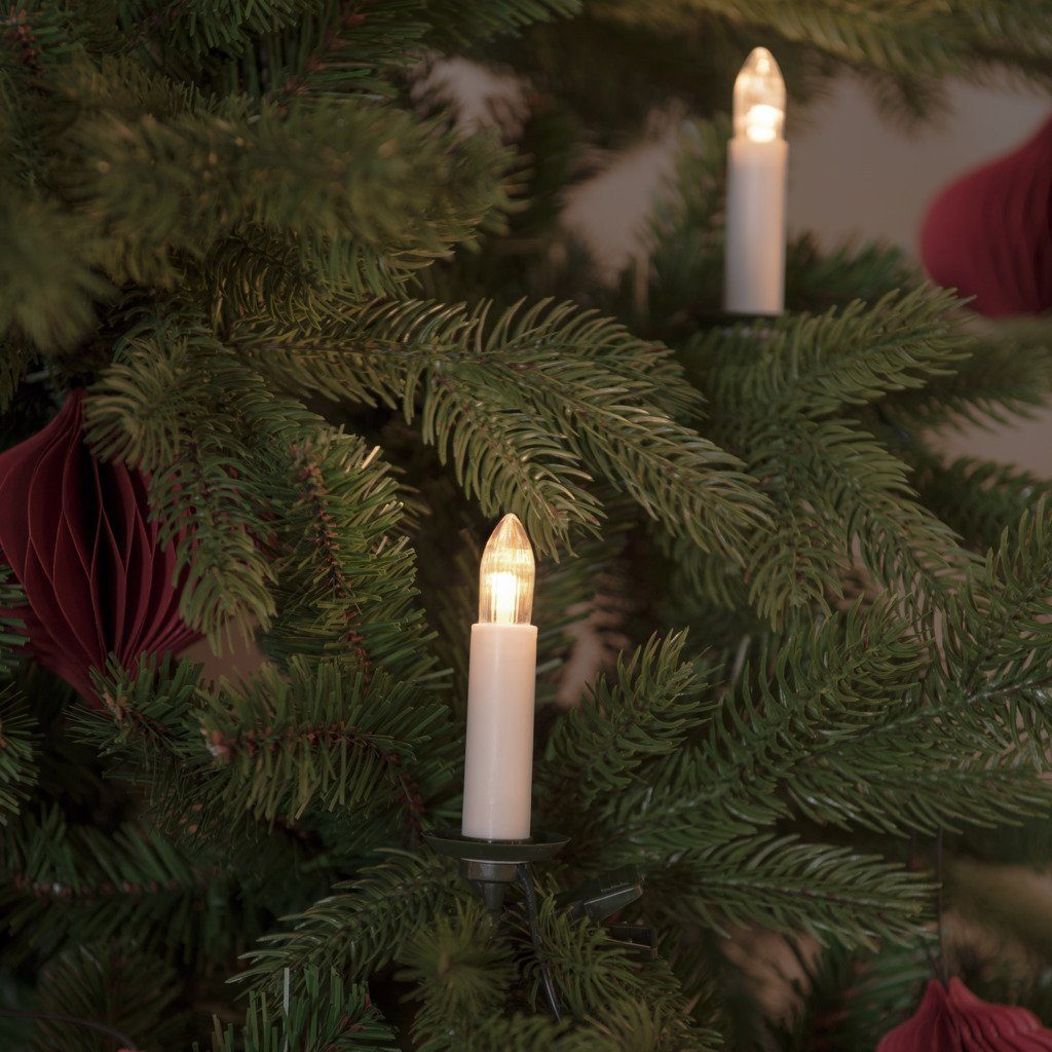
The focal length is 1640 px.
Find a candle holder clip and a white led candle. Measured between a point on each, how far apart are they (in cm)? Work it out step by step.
Candle holder clip: at (493, 859), depth ≈ 40.9 cm
White led candle: at (501, 692), depth ≈ 42.3 cm
Offset across the image ≈ 4.0 cm
Depth offset = 42.3 − 40.9 = 1.4 cm
Total distance = √(offset across the image² + depth offset²) = √(4.0² + 1.4²) = 4.2 cm
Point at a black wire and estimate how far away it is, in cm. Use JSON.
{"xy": [536, 940], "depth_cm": 41.4}
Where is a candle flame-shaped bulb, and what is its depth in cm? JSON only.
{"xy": [506, 575], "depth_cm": 42.7}
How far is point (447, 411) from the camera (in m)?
0.442
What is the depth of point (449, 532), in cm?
52.6
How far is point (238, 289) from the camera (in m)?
0.429
